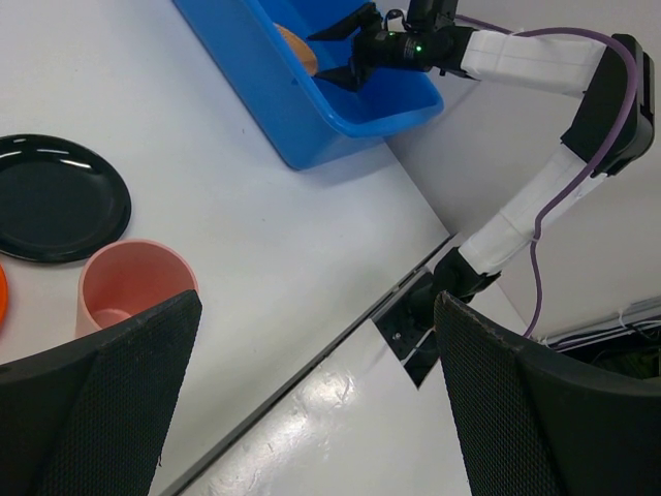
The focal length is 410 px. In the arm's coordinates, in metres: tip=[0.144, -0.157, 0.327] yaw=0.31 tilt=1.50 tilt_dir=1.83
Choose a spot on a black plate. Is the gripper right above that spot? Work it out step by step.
Black plate: at (57, 197)
Where the gripper would land: (119, 431)
Gap right in the picture ≈ -0.123 m
Gap up in the picture ≈ 0.209 m
Picture right, in the arm's axes = (cos(yaw), sin(yaw)) = (cos(0.31), sin(0.31)) = (0.952, 0.305)
Picture up, in the arm's axes = (-sin(yaw), cos(yaw)) = (-0.305, 0.952)
Move = gap right × picture right + gap up × picture up = -0.123 × (0.952, 0.305) + 0.209 × (-0.305, 0.952) = (-0.181, 0.161) m
New position = tip + move = (0.144, -0.157) + (-0.181, 0.161) = (-0.037, 0.004) m
Length of the move = √((-0.181)² + 0.161²) = 0.242 m
Lined up (within 0.02 m)? 0.242 ≥ 0.02, so no
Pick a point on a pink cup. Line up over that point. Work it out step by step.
Pink cup: at (134, 295)
Where the gripper would land: (119, 431)
Gap right in the picture ≈ -0.028 m, after correcting for the viewing angle (in raw pixels, the point is right of the landing spot)
Gap up in the picture ≈ 0.110 m
Picture right, in the arm's axes = (cos(yaw), sin(yaw)) = (cos(0.31), sin(0.31)) = (0.952, 0.305)
Picture up, in the arm's axes = (-sin(yaw), cos(yaw)) = (-0.305, 0.952)
Move = gap right × picture right + gap up × picture up = -0.028 × (0.952, 0.305) + 0.110 × (-0.305, 0.952) = (-0.060, 0.096) m
New position = tip + move = (0.144, -0.157) + (-0.060, 0.096) = (0.084, -0.061) m
Length of the move = √((-0.060)² + 0.096²) = 0.113 m
Lined up before the move (within 0.02 m)? 0.113 ≥ 0.02, so no
